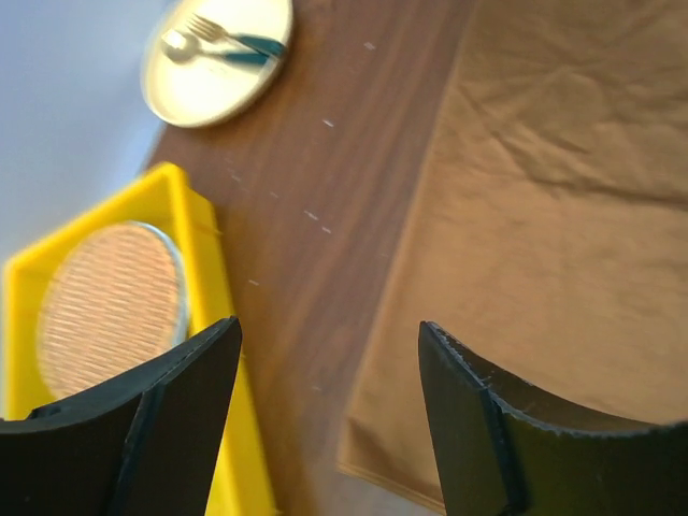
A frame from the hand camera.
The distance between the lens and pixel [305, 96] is 41.9 centimetres.
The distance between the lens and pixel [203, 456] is 11.0 centimetres.
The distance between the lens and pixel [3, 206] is 42.2 centimetres.
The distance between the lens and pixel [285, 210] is 39.5 centimetres.
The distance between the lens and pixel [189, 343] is 11.6 centimetres.
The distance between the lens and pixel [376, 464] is 30.7 centimetres.
